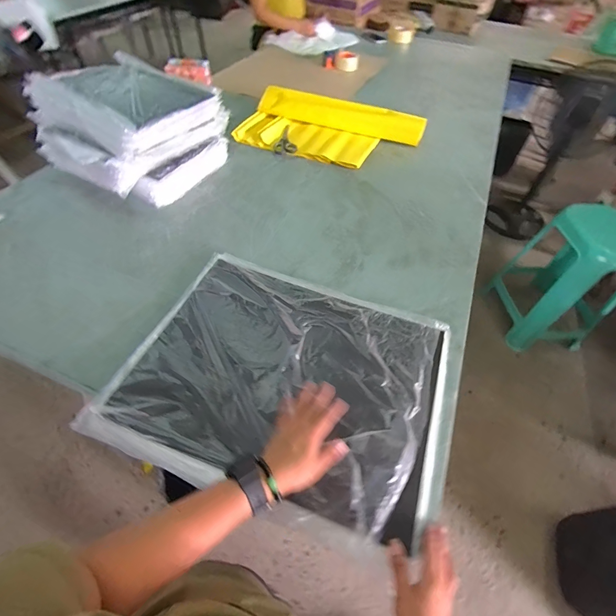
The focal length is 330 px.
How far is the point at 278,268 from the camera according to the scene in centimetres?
74.5

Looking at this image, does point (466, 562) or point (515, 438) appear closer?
point (466, 562)

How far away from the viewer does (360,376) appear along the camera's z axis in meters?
0.573

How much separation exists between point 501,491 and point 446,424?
3.236 ft

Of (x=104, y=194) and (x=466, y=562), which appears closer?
(x=104, y=194)

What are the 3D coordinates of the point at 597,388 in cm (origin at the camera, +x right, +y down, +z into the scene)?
(131.4, 36.4, 147.5)

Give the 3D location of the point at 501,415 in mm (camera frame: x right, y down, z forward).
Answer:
(839, 466, 1412)

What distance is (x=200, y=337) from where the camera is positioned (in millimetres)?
609

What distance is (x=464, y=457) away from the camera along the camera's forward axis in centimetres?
131.1

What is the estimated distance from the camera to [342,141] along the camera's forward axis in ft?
3.657

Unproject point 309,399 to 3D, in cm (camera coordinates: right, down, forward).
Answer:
(0.2, 13.7, 49.0)

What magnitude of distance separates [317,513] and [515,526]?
1.132 m

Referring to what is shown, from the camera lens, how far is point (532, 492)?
1.225 meters

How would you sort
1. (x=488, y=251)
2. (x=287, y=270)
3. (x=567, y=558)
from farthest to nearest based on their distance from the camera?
(x=488, y=251)
(x=567, y=558)
(x=287, y=270)

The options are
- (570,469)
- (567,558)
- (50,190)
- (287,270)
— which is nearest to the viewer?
(287,270)

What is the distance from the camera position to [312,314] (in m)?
0.658

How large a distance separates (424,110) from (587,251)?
86.0cm

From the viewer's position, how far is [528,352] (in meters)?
1.646

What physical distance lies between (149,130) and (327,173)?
493mm

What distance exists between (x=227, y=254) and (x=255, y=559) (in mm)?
1022

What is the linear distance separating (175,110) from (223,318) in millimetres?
561

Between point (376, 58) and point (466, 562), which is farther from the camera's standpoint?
point (376, 58)

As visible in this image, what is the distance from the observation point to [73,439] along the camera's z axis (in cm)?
125.9
